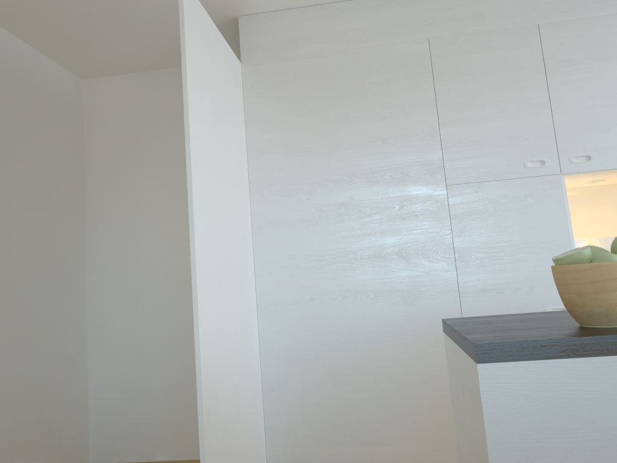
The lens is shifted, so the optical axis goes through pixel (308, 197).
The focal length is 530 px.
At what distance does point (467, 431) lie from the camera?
1.32m

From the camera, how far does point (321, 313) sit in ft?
9.55

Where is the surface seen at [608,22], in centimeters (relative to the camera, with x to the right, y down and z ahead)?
(164, -96, 292)

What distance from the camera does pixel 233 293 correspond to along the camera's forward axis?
253 cm

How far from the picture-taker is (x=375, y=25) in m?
3.09

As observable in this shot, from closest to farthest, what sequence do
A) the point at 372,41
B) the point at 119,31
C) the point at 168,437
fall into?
the point at 372,41
the point at 119,31
the point at 168,437

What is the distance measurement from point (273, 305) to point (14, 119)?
189 centimetres

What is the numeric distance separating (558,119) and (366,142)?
3.42 ft

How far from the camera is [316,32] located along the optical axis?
3.14 metres

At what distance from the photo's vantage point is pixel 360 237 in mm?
2939

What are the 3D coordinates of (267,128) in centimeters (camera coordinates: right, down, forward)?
(-24, -40, 310)

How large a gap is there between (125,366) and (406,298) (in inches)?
79.8

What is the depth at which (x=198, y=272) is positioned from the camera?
207 centimetres

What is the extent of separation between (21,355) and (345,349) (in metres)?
1.83

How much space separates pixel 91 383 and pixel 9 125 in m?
1.79

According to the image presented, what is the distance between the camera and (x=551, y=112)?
9.50 ft

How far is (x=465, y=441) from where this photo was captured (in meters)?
1.39

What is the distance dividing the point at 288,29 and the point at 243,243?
4.29ft

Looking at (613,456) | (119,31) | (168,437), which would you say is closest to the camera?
(613,456)

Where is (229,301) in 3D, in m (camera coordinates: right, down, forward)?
(-0.36, 0.47, 2.45)

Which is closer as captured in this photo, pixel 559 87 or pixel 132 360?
pixel 559 87

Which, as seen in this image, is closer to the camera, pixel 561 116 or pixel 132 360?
pixel 561 116

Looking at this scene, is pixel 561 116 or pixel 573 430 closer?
pixel 573 430
